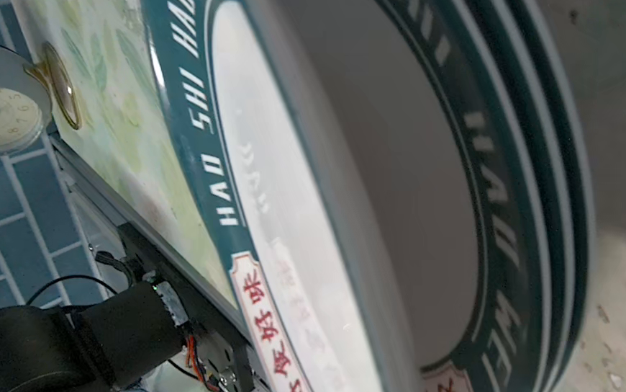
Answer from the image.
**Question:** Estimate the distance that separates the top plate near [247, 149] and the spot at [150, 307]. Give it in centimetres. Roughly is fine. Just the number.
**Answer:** 26

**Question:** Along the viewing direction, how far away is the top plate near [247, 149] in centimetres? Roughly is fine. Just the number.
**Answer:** 19

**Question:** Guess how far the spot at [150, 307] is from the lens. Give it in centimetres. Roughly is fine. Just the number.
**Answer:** 41

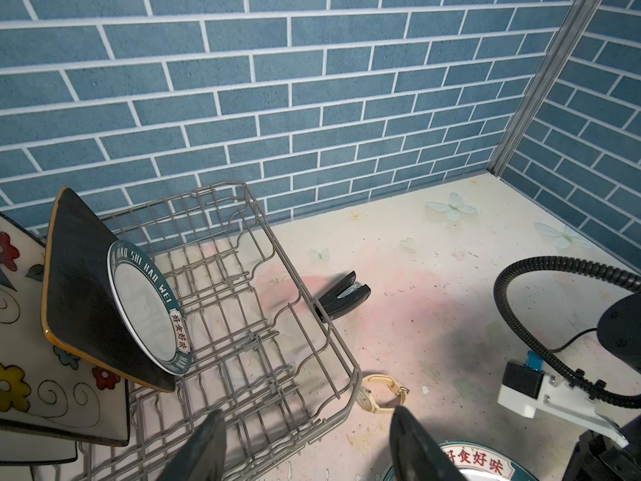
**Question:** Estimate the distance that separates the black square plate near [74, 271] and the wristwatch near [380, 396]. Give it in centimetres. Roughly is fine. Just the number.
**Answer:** 39

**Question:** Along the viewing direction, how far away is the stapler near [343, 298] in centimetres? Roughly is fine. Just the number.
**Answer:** 44

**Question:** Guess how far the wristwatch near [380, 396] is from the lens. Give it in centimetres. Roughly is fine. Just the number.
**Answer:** 37

